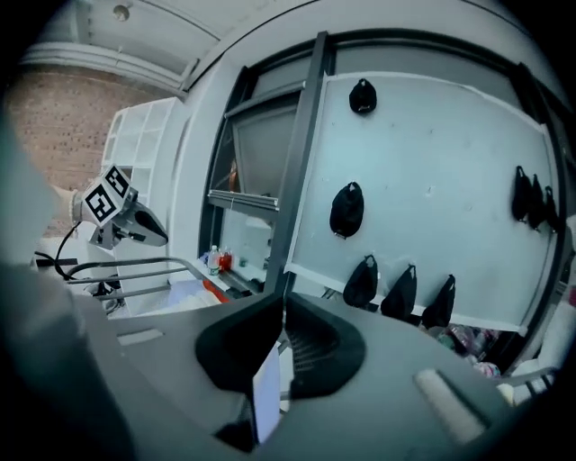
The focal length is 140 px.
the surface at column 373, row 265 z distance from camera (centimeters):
52
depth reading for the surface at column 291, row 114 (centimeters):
81
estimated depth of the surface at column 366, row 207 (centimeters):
56
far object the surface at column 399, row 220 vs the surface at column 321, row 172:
surface at column 321, row 172
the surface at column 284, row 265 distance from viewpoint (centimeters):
73
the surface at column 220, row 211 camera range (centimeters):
129
